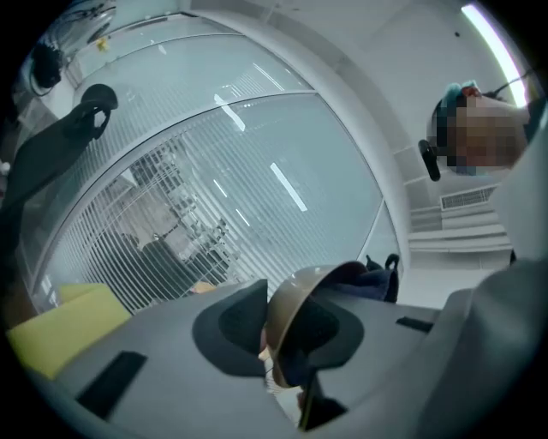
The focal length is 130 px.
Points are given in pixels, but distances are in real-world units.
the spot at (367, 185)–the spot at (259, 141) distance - 84.9 cm.
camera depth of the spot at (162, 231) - 34.3 cm.
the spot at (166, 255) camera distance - 34.1 cm.
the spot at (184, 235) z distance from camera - 37.2 cm.
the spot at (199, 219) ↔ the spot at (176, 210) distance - 8.5 cm.
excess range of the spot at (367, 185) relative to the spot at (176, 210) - 47.9 cm.
